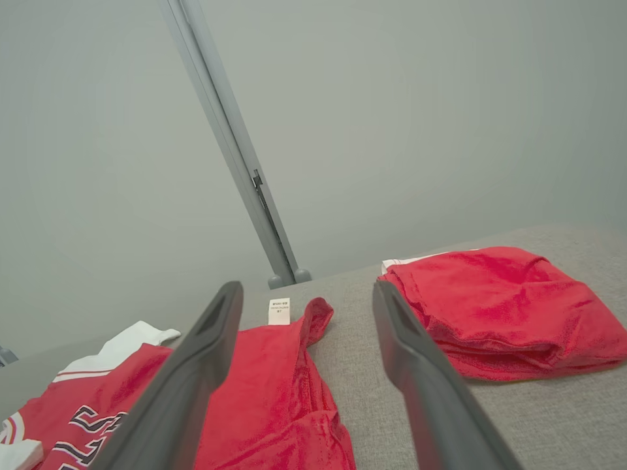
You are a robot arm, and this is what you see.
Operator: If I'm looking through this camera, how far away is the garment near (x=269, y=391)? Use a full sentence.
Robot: The range from the camera to the garment near (x=269, y=391) is 10.3 inches.
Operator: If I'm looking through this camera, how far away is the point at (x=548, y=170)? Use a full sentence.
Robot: The range from the camera to the point at (x=548, y=170) is 26.9 inches.
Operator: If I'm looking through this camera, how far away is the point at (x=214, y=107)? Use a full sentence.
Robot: The range from the camera to the point at (x=214, y=107) is 26.9 inches.
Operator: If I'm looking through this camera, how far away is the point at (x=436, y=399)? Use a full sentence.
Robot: The range from the camera to the point at (x=436, y=399) is 2.6 inches.
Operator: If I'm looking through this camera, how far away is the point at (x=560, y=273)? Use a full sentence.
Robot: The range from the camera to the point at (x=560, y=273) is 10.6 inches.
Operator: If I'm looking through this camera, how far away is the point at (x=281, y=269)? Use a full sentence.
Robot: The range from the camera to the point at (x=281, y=269) is 32.3 inches.
